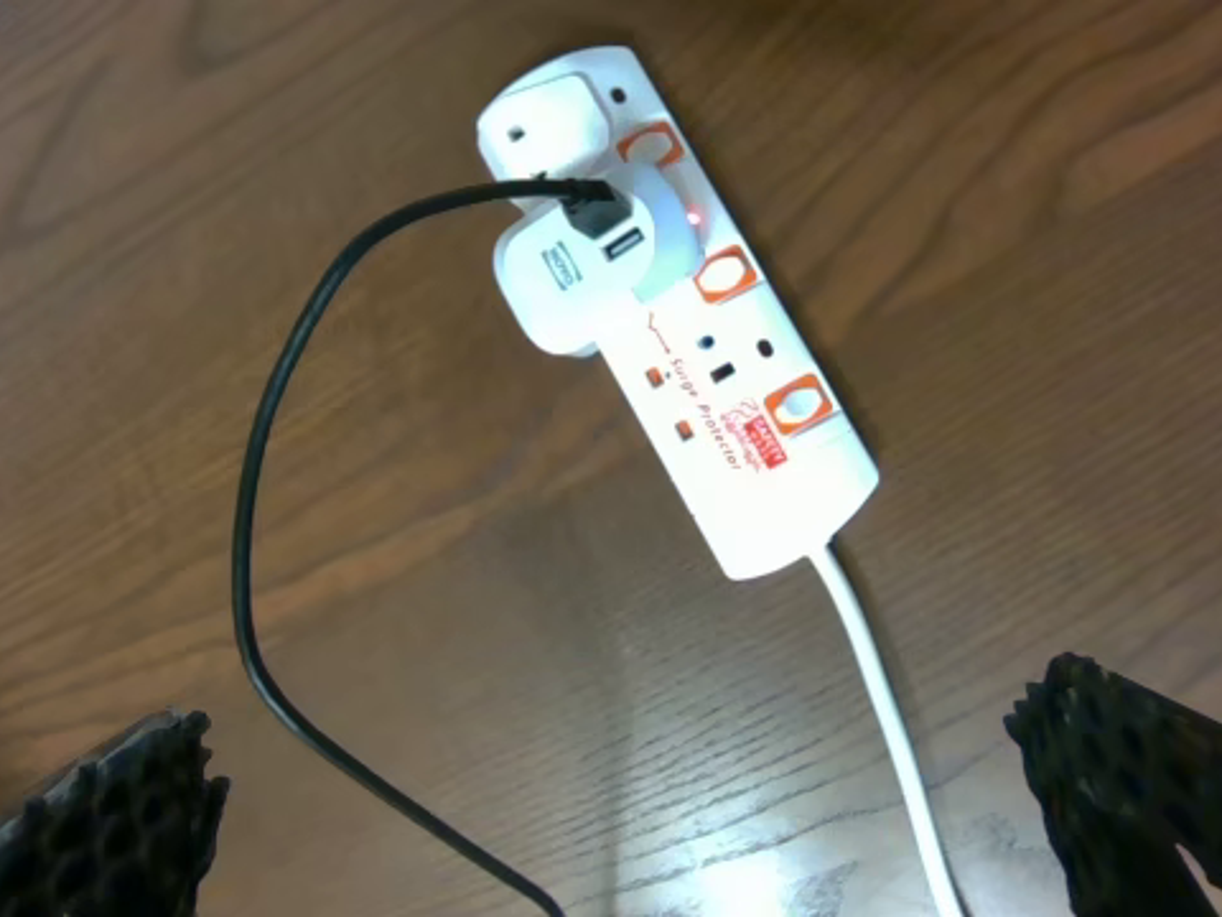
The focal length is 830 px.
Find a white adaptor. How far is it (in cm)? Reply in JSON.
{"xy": [640, 289], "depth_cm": 27.3}
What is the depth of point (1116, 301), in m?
0.29
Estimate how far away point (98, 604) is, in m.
0.40
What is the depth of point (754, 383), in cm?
29.6
